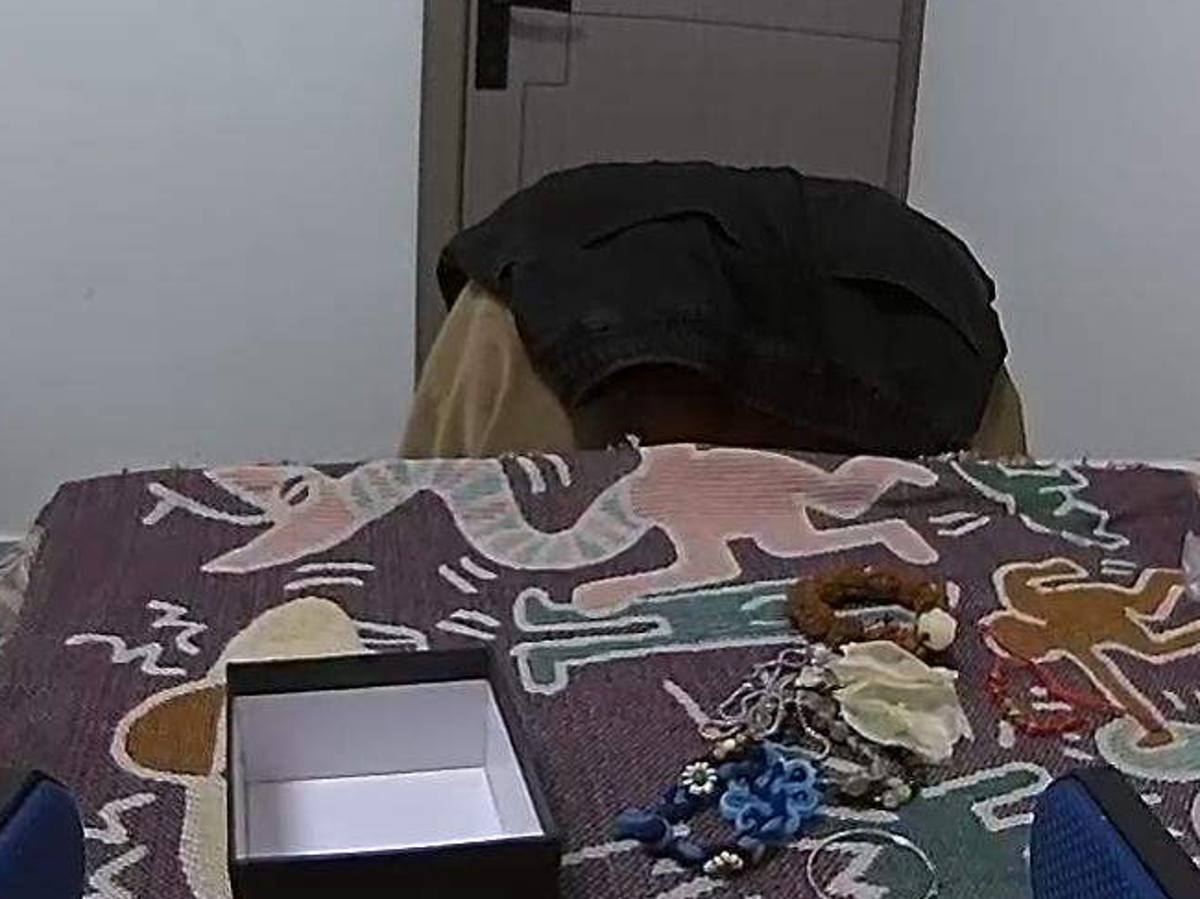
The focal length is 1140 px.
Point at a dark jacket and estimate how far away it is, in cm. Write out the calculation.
Location: (822, 305)
Edges: (443, 253), (1001, 339)
Apparent span = sqrt((1001 - 443)^2 + (339 - 253)^2) = 565 px
Actual span: about 49.5 cm
Depth = focal length * actual span / apparent span = 1140 * 49.5 / 565 = 99.9 cm
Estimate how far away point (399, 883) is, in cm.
32.8
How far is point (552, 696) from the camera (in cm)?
51.4
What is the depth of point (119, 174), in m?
1.747
